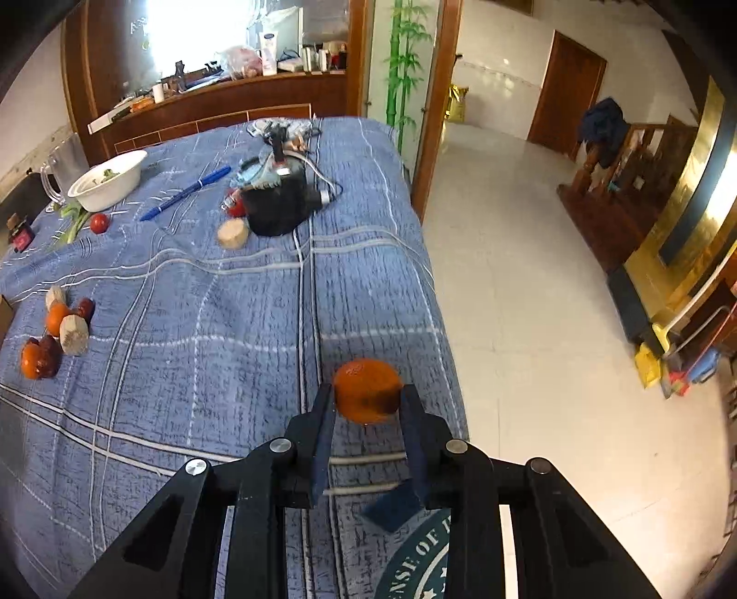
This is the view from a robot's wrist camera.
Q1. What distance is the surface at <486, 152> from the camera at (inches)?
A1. 98.1 inches.

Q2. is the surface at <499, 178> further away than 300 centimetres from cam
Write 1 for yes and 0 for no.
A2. 0

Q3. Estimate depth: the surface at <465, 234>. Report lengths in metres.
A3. 1.563 metres.

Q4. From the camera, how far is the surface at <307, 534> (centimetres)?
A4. 9.6 centimetres.

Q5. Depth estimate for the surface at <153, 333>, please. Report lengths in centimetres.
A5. 16.4 centimetres.

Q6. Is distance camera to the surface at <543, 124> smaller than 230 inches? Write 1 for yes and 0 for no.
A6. 1

